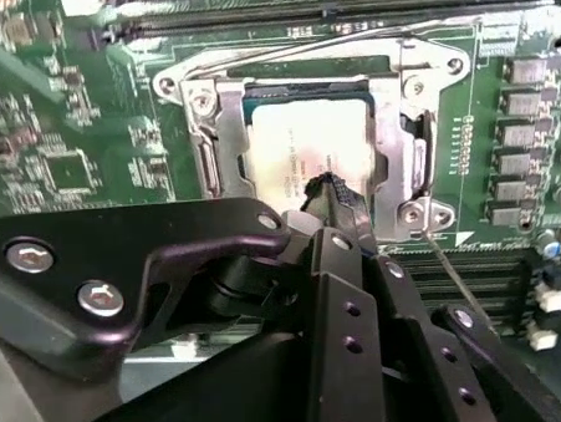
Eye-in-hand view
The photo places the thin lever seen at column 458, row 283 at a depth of 19 centimetres.
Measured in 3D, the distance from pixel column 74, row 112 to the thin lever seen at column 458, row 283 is 16 centimetres.
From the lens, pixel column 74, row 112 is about 18 centimetres away.
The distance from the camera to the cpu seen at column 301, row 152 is 17 centimetres.
